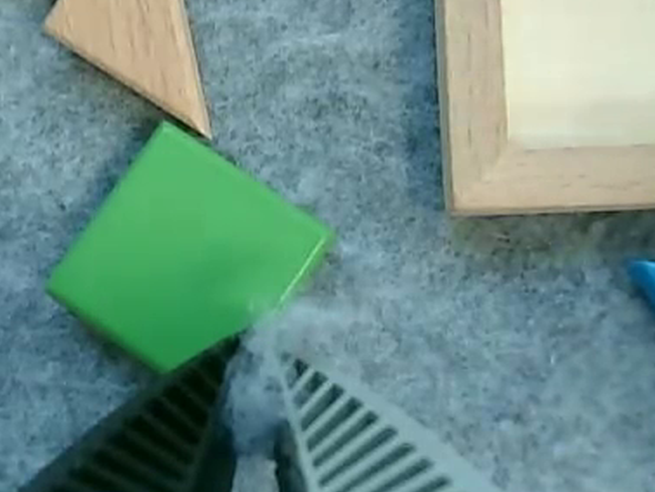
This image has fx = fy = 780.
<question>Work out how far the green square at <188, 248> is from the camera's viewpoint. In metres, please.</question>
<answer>~0.128m.</answer>
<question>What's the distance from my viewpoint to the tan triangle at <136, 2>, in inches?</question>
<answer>~5.2in.</answer>
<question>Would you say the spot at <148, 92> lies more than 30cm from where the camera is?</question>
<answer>No.</answer>
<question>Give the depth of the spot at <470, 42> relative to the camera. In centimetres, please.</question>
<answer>~13.1cm.</answer>
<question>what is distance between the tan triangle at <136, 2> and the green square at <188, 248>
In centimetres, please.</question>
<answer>~4.3cm.</answer>
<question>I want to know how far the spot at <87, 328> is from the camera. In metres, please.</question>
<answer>~0.137m.</answer>
